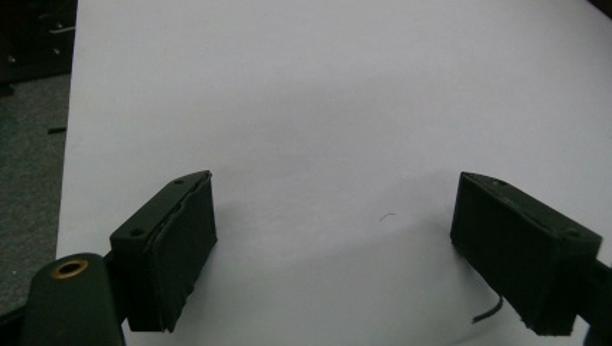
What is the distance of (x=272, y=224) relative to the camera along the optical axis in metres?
0.104

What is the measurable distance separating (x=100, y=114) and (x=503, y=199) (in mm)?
143

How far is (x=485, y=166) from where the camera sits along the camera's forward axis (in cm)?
11.3

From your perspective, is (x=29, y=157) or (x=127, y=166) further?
(x=29, y=157)

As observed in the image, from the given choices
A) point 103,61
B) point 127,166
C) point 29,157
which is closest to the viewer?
point 127,166

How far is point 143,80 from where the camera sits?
0.134 metres

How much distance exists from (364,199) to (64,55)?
4.199ft

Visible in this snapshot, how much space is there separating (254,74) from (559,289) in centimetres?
12.2

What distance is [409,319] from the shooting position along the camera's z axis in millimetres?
91

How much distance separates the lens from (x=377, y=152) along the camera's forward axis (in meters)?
0.117

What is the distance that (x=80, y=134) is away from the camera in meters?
0.121

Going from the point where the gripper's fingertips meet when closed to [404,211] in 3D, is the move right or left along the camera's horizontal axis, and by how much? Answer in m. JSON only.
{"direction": "right", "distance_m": 0.024}

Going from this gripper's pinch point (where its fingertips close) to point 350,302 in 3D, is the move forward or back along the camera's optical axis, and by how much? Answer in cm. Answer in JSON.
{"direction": "back", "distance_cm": 2.0}

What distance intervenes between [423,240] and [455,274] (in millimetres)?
15

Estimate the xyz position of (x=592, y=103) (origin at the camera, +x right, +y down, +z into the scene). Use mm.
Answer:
(116, -28, 126)

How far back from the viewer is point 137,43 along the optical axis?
0.144m

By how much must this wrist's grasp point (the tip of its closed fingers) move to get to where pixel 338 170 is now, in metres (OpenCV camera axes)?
(0.002, -0.008, 0.000)

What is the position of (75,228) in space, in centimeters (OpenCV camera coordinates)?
(-7.7, 1.9, 10.4)

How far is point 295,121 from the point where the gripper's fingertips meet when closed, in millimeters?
32

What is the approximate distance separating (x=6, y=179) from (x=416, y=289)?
115.4 centimetres

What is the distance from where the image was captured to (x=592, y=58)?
0.451 ft

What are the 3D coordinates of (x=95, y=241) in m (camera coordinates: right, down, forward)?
(-0.069, 0.022, 0.102)

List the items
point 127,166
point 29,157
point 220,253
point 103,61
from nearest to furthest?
1. point 220,253
2. point 127,166
3. point 103,61
4. point 29,157

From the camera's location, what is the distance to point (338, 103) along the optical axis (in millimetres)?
127

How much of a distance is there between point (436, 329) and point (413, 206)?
0.038m

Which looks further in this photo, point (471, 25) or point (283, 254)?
point (471, 25)

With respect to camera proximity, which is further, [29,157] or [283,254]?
[29,157]
